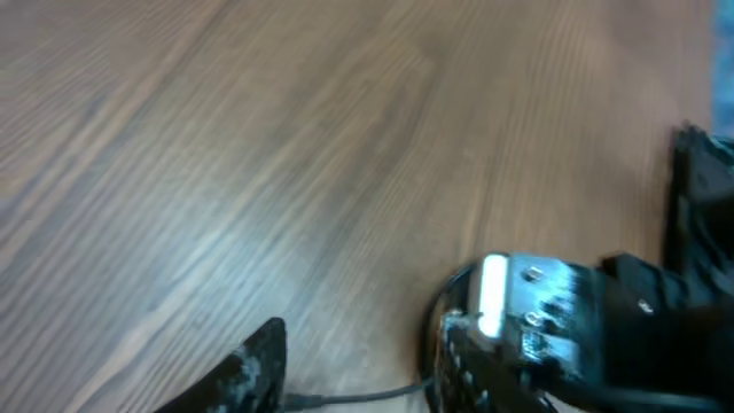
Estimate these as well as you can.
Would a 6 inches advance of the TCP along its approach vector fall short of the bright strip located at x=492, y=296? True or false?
false
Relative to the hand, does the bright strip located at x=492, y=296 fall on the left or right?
right
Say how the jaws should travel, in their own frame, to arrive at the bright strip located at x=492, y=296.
2.2 inches to the right, 1.5 inches down, 2.5 inches forward
